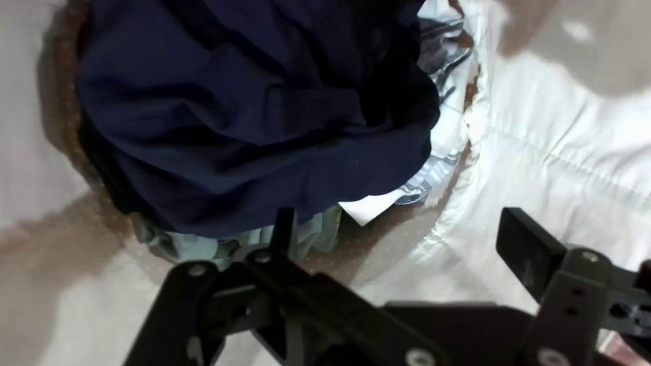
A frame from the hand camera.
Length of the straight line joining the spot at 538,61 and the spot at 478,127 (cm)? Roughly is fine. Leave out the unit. 8
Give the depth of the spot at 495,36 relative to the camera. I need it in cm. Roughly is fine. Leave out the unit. 27
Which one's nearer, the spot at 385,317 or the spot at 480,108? spot at 385,317
